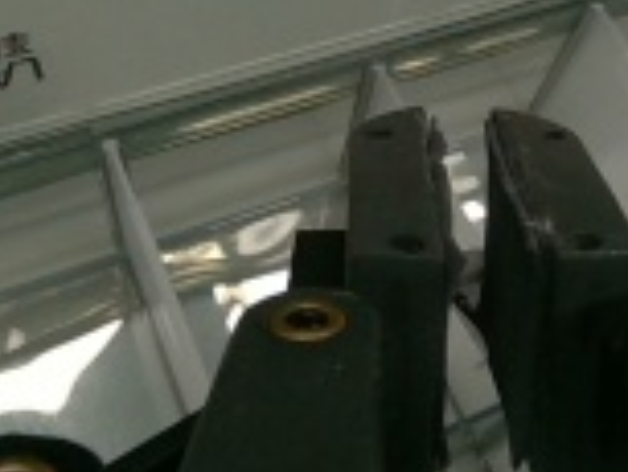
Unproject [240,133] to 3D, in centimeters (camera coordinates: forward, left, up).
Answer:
(17.2, 1.4, 2.0)

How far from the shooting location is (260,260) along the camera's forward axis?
0.599 ft

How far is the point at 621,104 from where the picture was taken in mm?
167

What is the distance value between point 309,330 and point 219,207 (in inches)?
4.70

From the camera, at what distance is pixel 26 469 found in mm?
60

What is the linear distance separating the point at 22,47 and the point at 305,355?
0.139m

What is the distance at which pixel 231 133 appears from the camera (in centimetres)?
17.3

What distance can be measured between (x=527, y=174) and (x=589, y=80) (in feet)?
0.352

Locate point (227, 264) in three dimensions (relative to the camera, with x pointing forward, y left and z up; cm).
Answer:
(18.1, 1.7, -0.6)

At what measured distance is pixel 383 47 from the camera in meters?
0.161

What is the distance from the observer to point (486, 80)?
7.19 inches

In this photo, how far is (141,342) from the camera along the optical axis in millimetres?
173

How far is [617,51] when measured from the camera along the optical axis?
16.4 cm

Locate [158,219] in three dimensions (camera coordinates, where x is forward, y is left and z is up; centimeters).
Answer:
(18.2, 3.1, 0.4)

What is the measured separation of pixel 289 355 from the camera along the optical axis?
6.6cm
